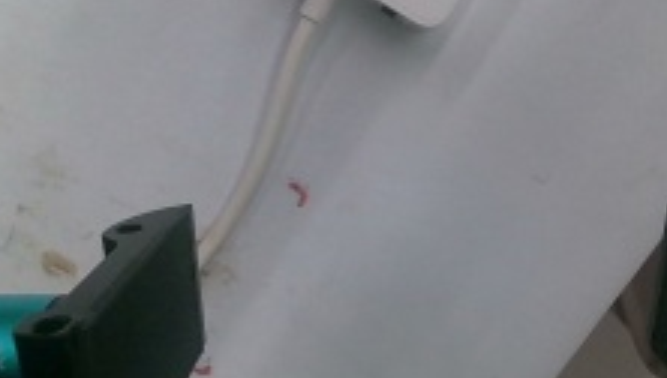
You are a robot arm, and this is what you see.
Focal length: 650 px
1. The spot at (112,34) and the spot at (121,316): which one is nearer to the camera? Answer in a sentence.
In the depth comparison of the spot at (112,34) and the spot at (121,316), the closer one is the spot at (121,316).
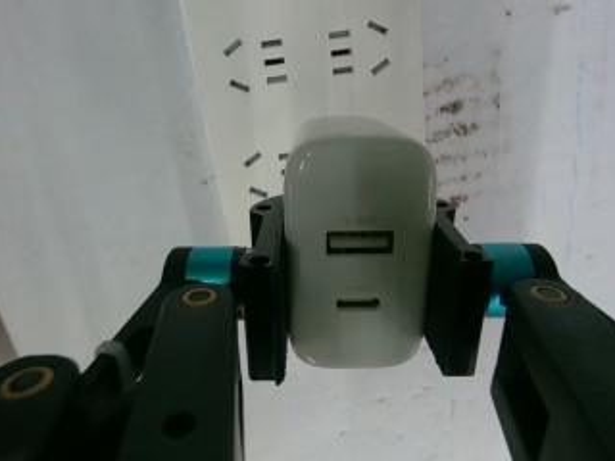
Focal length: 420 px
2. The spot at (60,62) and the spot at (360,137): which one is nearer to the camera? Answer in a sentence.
In the depth comparison of the spot at (60,62) and the spot at (360,137), the closer one is the spot at (360,137).
